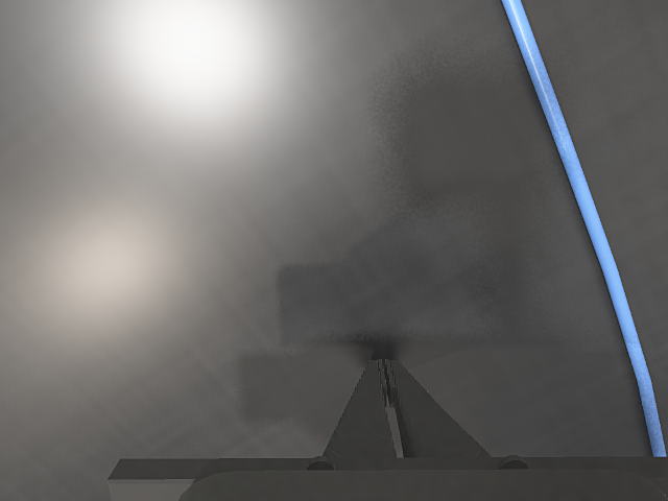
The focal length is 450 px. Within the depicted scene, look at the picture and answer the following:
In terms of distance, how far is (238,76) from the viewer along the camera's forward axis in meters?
0.109

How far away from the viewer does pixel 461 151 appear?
11.7 cm

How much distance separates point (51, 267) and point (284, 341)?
6.8cm

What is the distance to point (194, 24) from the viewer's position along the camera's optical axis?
105 millimetres

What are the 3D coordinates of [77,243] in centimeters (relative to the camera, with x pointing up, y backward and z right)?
(0.2, -12.1, -6.9)

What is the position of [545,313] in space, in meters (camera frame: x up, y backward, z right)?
(-0.019, -0.133, 0.063)

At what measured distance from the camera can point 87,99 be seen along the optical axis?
0.110 meters

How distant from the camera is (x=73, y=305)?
0.127 metres

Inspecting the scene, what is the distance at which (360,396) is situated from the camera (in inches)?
4.54

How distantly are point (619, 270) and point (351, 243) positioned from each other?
0.078m

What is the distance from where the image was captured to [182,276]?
12.5cm

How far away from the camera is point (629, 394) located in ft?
0.470

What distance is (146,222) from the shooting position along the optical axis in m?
0.120

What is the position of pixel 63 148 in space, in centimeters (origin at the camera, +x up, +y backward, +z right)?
(2.6, -11.3, -6.8)
